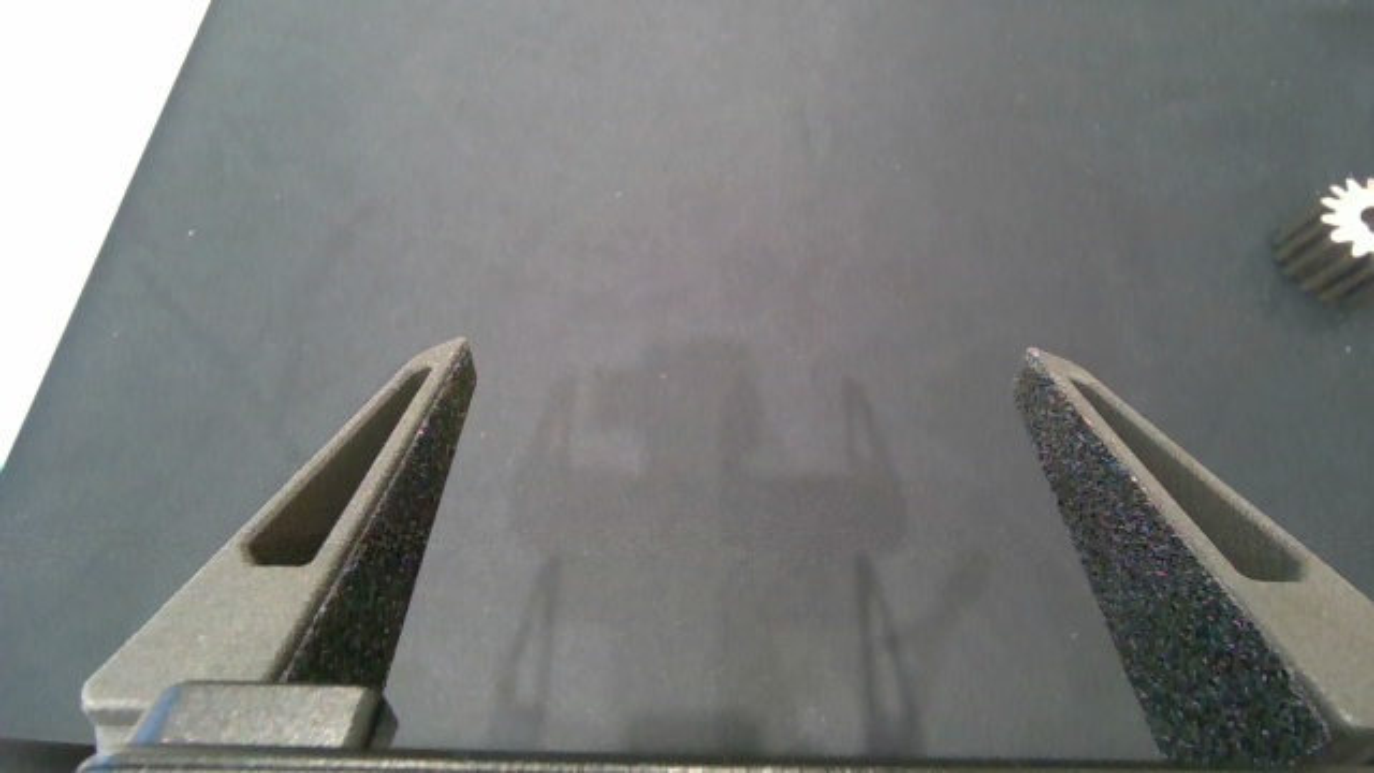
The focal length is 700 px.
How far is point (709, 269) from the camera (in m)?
0.28
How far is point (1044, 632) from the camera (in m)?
0.23
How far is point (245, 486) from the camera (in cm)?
24.4
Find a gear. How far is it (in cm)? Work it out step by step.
Position in the image: (1323, 245)
Endpoints: (1324, 198), (1324, 299)
Size in pixels = 299 - 198 = 101 px
Physical size ~ 4.0 cm
Distance from the camera = focal length * physical size / size in pixels = 700 * 4.0 / 101 = 27.7 cm
